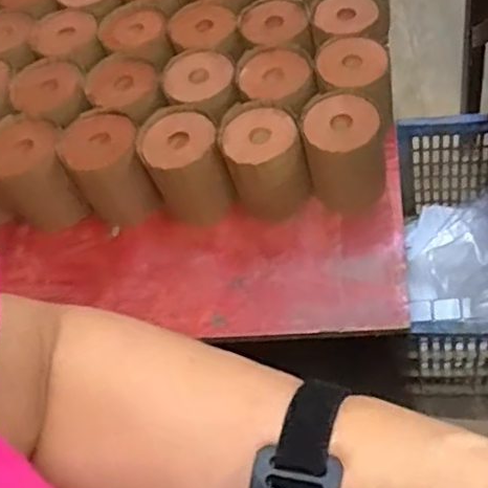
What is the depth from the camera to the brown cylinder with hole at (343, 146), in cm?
75.5
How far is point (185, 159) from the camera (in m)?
0.721
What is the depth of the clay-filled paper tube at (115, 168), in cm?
76.5
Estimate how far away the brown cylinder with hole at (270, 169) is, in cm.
74.9
